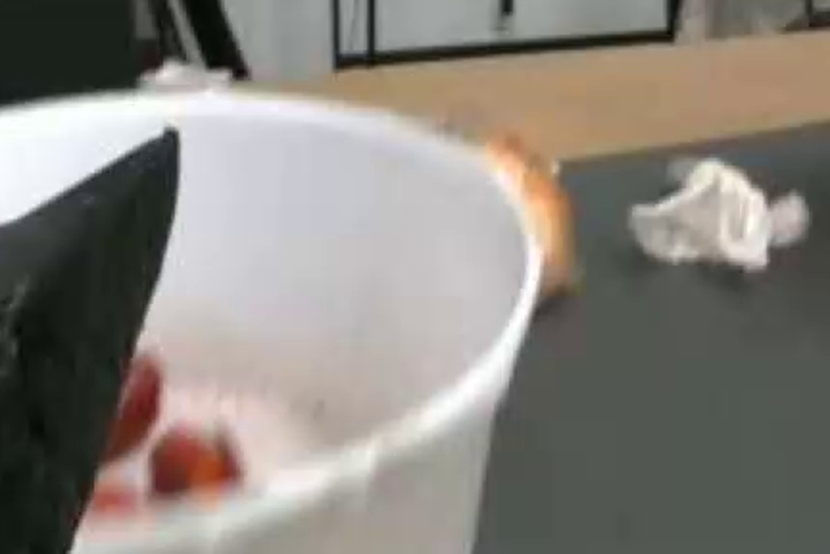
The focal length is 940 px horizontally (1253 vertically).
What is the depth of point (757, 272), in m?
0.454
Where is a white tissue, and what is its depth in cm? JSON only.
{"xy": [715, 220], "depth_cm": 46.8}
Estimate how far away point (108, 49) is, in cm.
61.1
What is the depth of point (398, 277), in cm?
33.0
